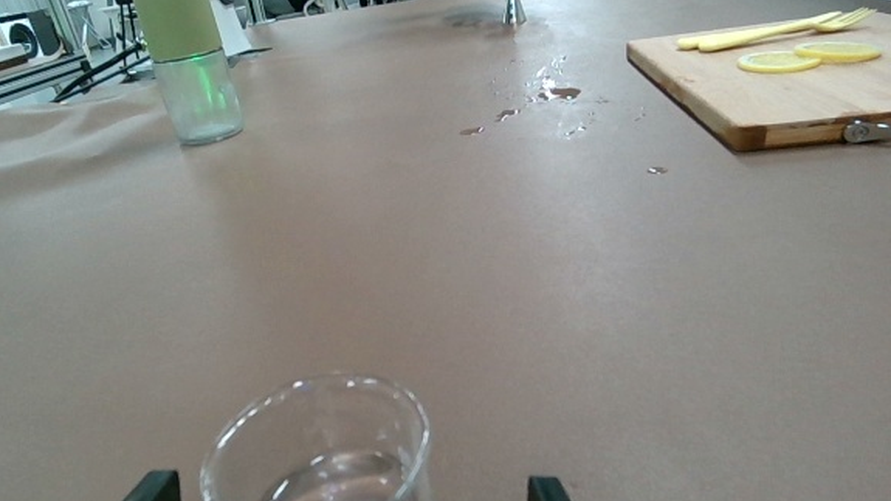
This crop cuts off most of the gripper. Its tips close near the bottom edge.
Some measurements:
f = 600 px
* **L/R of the cup seen at (313,476) w.r.t. gripper:** left
* **the cup seen at (313,476) axial distance ahead of gripper:** 28mm
